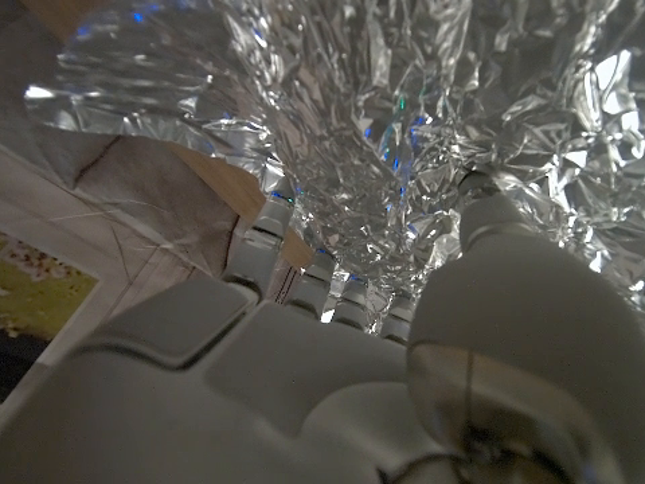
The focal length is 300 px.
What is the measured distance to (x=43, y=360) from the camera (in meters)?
0.335

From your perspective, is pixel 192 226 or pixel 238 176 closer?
pixel 238 176

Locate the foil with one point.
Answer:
[536,121]

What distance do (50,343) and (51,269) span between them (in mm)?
69

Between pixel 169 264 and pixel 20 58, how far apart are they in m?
0.228

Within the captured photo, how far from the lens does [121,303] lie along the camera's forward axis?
0.380m

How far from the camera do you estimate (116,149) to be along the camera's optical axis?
391mm

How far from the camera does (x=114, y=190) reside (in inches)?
15.18

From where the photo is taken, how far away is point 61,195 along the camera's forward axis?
35.9cm

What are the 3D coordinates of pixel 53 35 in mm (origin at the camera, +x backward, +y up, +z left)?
(-361, 196, 273)

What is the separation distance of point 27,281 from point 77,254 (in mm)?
43

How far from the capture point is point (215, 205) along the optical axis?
0.474 metres

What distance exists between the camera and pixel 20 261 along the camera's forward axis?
0.338m

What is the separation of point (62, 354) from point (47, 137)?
0.674 ft

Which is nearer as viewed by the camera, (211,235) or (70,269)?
(70,269)

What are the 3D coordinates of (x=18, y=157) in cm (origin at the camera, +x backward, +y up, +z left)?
(-34.3, 7.5, 29.3)

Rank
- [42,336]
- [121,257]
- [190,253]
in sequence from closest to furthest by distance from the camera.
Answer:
[42,336]
[121,257]
[190,253]

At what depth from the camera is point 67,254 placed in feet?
1.172
